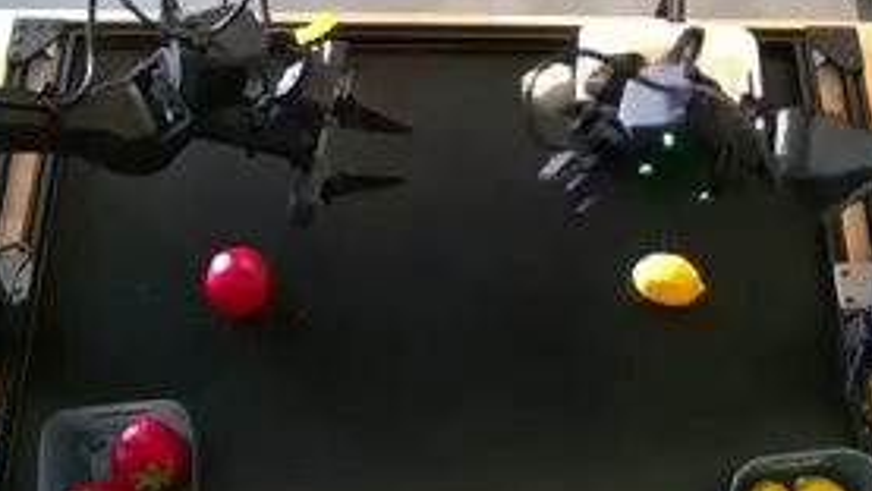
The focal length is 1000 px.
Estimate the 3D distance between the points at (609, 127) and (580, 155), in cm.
4.5
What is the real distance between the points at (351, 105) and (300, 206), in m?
0.13
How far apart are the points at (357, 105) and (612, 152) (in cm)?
23.6
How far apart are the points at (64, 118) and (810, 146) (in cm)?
57.7
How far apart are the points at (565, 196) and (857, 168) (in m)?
0.23
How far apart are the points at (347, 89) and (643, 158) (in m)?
0.27
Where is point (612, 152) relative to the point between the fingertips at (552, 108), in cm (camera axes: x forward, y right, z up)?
-8.3, 4.1, -4.5
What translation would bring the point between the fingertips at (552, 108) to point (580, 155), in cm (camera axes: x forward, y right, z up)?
-10.2, 1.0, -4.9
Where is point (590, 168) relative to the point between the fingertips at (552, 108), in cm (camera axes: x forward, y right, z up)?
-9.7, 1.9, -5.9
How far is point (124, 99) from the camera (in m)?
0.85
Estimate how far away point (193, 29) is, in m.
0.82
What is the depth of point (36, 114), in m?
0.78
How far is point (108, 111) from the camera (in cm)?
82.8
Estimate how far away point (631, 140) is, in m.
0.84
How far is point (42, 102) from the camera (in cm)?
78.8
